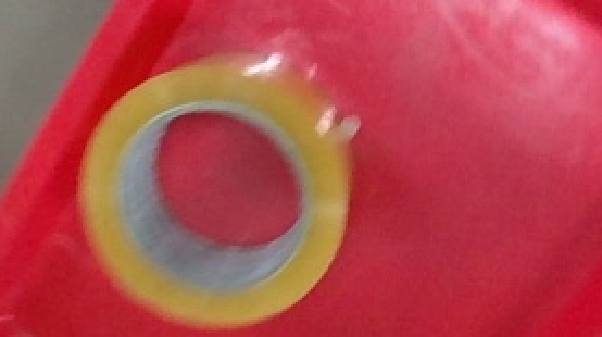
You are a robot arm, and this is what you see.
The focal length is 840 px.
is the tape seen at 203,281 over 18 cm wide
Return a boolean.
Answer:
false
Let me check the distance from the plain red tray seen at 570,140 to the tape seen at 203,281. (in centimetres) Answer in a sentence.
Answer:
As the crow flies, the plain red tray seen at 570,140 to the tape seen at 203,281 is 17.2 cm.
